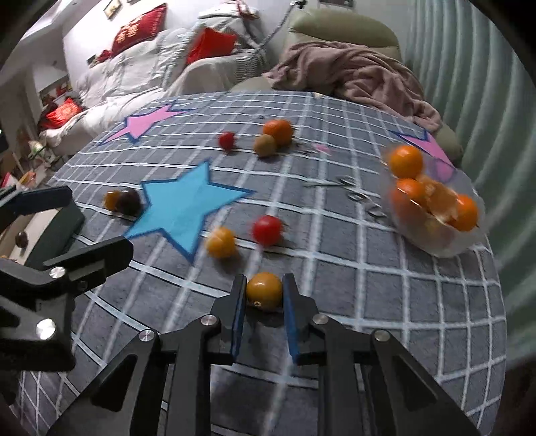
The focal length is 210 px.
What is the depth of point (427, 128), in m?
0.492
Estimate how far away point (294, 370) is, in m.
0.097
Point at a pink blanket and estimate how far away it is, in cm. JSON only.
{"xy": [350, 71], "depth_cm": 56.2}
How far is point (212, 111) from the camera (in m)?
0.341
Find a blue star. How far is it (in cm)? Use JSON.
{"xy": [179, 206], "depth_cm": 18.0}
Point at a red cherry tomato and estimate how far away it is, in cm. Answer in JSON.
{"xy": [267, 227], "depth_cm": 14.2}
